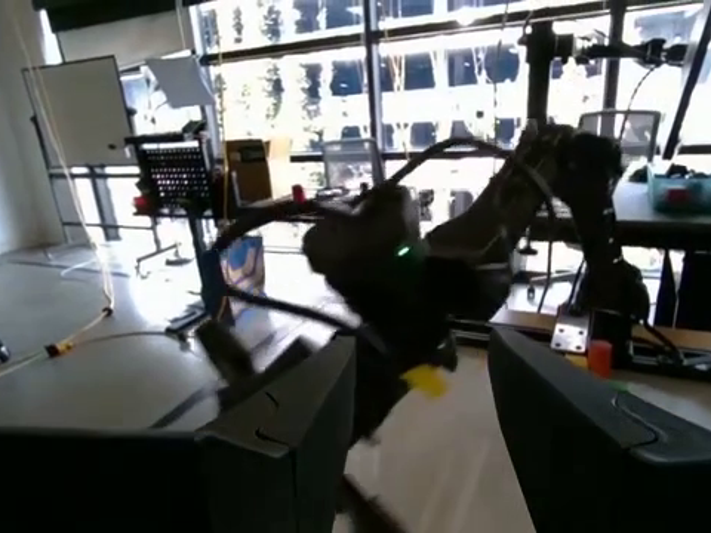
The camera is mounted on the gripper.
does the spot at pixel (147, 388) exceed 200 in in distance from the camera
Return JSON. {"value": false}
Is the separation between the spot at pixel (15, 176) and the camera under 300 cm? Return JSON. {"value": false}
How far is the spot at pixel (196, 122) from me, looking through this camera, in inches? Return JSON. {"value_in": 93.3}
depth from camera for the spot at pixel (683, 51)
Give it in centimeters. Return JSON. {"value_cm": 99.9}
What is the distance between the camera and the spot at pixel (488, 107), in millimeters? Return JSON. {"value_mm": 3333}
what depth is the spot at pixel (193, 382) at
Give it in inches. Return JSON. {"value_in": 93.0}
